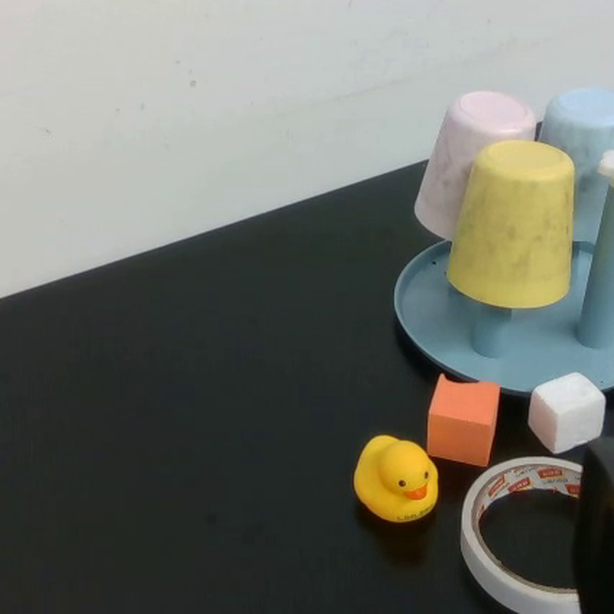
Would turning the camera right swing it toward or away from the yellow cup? Toward
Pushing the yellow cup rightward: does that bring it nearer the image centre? No
